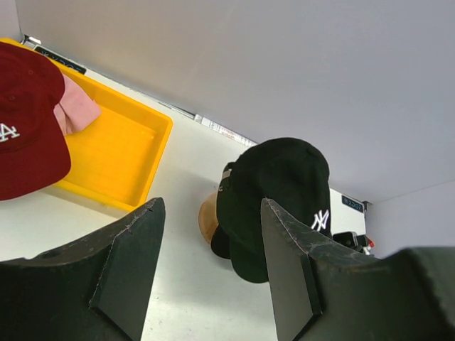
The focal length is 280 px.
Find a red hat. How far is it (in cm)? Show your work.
Position in the image: (35, 161)
Opposite edges: (35, 52), (35, 190)
Span in the image = 190 - 52 = 138 px
Physical span ~ 25.3 cm
Distance = focal length * physical span / span in the image = 280 * 25.3 / 138 = 51.3 cm
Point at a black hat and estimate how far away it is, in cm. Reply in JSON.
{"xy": [285, 170], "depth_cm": 42.1}
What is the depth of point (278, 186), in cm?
42.1
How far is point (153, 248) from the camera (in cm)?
12.7
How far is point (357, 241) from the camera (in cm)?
52.2
